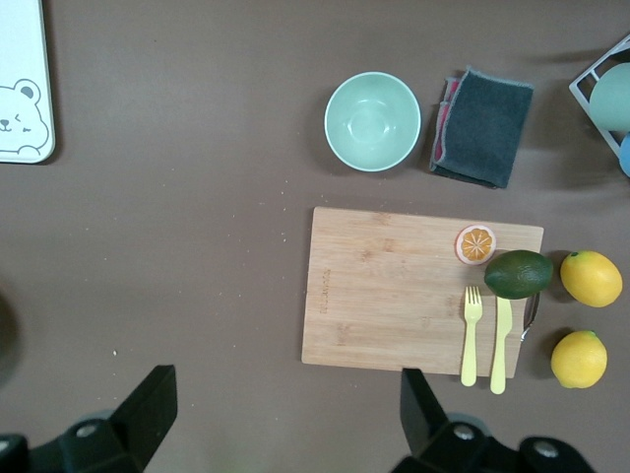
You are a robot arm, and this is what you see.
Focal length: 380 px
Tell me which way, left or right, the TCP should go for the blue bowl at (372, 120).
Hmm, right.

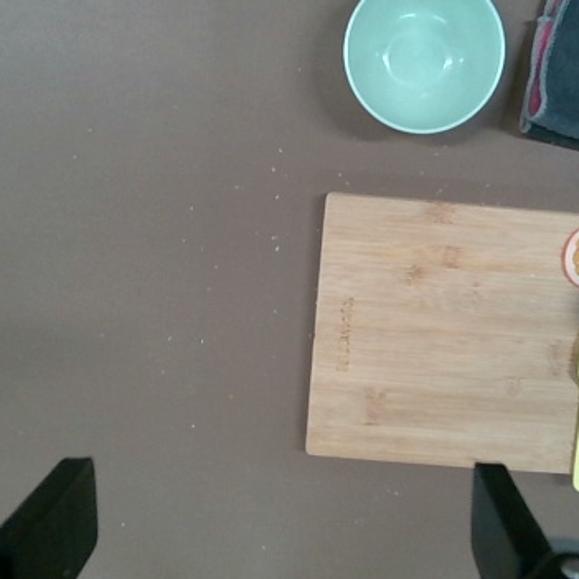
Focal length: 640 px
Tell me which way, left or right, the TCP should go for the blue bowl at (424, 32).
Hmm, right.

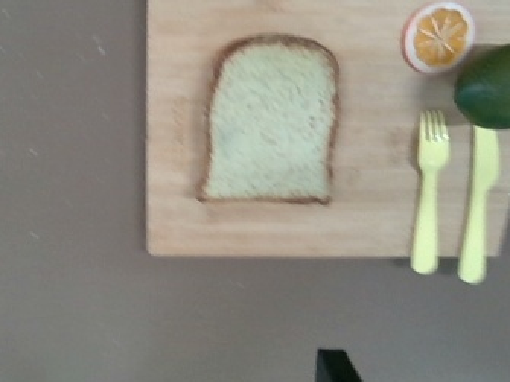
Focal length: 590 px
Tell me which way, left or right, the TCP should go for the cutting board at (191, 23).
Hmm, right.

